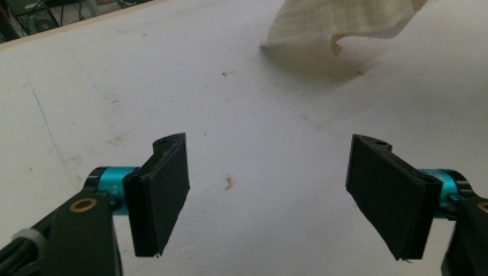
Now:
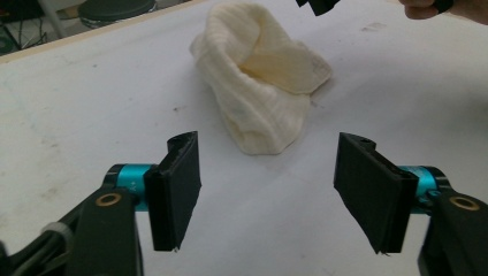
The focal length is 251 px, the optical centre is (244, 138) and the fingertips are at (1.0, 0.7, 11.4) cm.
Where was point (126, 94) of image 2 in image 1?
[175, 60]
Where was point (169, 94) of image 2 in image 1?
[218, 60]
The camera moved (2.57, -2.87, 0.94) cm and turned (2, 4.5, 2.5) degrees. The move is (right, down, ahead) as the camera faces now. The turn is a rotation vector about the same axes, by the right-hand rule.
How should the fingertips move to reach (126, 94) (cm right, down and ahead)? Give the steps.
In image 1: (175, 60)
Lens distortion: small
Corrected for the turn = (175, 60) rotated by (-2, -4.5, -2.5) degrees = (151, 71)
Shift in x = 151 - 126 = 25 px
Pixels from centre = 151 - 244 = -93 px
Depth = (focal length * move right - pixels from centre * move ahead) / shift = (251 * 2.57 - (-93) * 0.94) / 25 = (645.07 - (-87.42)) / 25 = 732.49 / 25 = 29.3 cm
Right of the camera = (x - centre x) * depth / focal length = (126 - 244) * 29.3 / 251 = -13.8 cm
Down from the camera = (y - centre y) * depth / focal length = (94 - 138) * 29.3 / 251 = -5.1 cm
From the fingertips = (right, down, depth) - fingertips = (-13.8, -5.1, 29.3) - (1.0, 0.7, 11.4) = (-14.8, -5.8, 17.9) cm
Is that point where the fingertips would close? no
